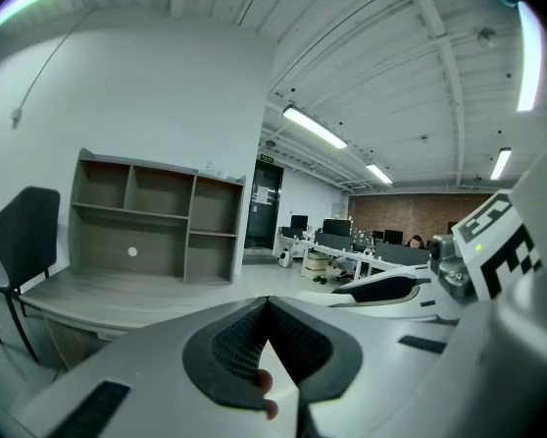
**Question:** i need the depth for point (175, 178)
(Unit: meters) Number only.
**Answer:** 0.690

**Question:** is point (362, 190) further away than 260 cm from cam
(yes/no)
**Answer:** yes

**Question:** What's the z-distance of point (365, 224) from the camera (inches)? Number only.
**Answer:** 182.7

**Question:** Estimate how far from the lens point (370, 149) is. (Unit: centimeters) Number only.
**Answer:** 270.5

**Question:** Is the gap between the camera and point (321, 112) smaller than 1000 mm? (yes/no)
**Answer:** no

